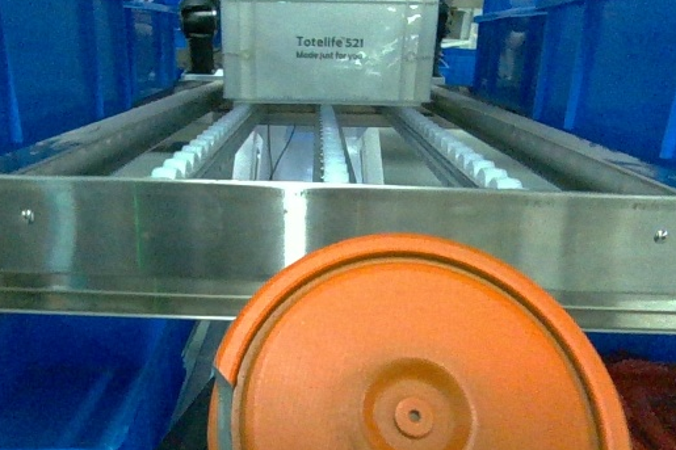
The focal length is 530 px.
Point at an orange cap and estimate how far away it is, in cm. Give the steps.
Location: (412, 406)
Edges: (214, 396), (616, 396)
Apparent size = 616 - 214 = 402 px
Physical size ≈ 4.9 cm
Distance = focal length × physical size / apparent size = 530 × 4.9 / 402 = 6.5 cm
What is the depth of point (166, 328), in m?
0.930
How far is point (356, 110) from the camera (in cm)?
100.0
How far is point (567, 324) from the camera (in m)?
0.066
